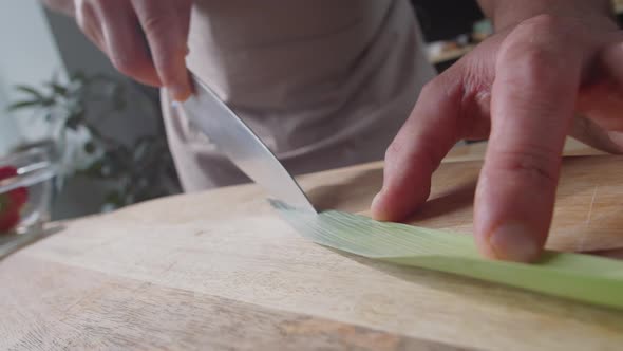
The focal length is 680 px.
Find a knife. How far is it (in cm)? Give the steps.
Location: (242, 146)
Endpoints: (190, 73), (314, 214)
Span in the image = sqrt((314 - 190)^2 + (214 - 73)^2) = 188 px
Actual span ≈ 12.7 cm
Depth = focal length * actual span / span in the image = 680 * 12.7 / 188 = 45.9 cm
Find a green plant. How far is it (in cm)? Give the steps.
Location: (95, 145)
Endpoints: (19, 86), (169, 194)
Span in the image = sqrt((169 - 19)^2 + (194 - 86)^2) = 185 px
Actual span ≈ 40.0 cm
Depth = focal length * actual span / span in the image = 680 * 40.0 / 185 = 147.0 cm
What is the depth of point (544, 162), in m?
0.259
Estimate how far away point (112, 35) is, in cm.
49.1
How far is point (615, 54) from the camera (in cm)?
29.6
